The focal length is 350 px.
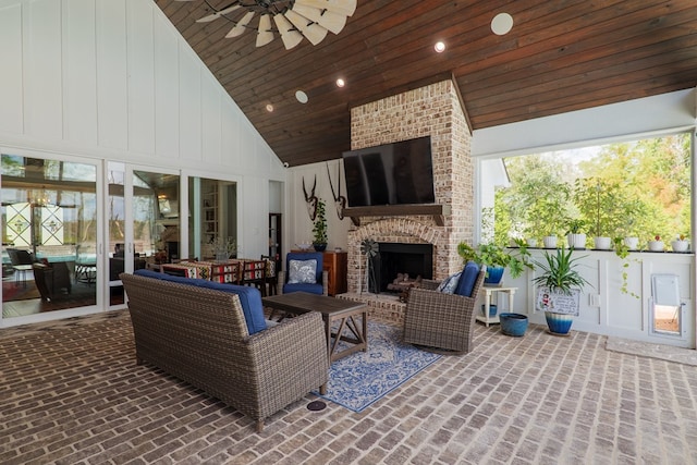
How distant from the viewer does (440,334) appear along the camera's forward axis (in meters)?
3.63

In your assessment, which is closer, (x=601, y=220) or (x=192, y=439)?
(x=192, y=439)

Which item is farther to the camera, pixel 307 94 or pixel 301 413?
pixel 307 94

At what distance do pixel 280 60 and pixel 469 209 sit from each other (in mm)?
3611

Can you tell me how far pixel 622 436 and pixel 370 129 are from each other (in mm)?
4552

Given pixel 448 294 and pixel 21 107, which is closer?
pixel 448 294

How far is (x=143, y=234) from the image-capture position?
19.0 ft

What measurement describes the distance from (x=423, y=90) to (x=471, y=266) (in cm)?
258

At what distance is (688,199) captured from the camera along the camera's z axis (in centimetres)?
388

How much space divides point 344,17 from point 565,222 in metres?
3.79

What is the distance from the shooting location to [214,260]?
19.9 ft

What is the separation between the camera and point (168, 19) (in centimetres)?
596

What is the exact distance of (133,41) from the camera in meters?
5.57

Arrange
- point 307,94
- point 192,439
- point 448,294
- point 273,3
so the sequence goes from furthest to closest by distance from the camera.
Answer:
1. point 307,94
2. point 448,294
3. point 273,3
4. point 192,439

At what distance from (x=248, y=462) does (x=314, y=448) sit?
370mm

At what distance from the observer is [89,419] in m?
2.39

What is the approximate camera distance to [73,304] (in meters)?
5.18

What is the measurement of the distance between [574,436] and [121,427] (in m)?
2.88

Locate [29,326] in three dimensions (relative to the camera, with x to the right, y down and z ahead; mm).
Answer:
(-4163, 1224, 4637)

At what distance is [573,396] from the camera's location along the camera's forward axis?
8.95 feet

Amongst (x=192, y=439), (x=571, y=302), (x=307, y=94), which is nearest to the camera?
(x=192, y=439)

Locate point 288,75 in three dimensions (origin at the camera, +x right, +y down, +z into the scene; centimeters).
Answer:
(-96, -248, 561)

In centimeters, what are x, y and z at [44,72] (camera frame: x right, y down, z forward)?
(-404, -213, 471)
